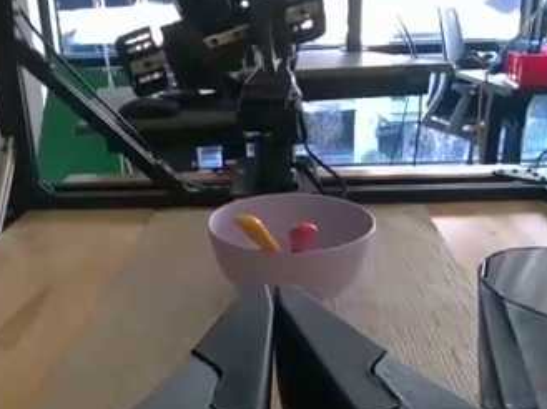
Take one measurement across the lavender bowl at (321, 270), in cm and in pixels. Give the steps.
True size ≈ 14.1 cm
Opposite edges: (210, 231), (366, 253)
Apparent size = √((366 − 210)² + (253 − 231)²) = 158 px
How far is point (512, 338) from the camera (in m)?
0.264
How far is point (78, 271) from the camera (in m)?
0.577
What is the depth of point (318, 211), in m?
0.537
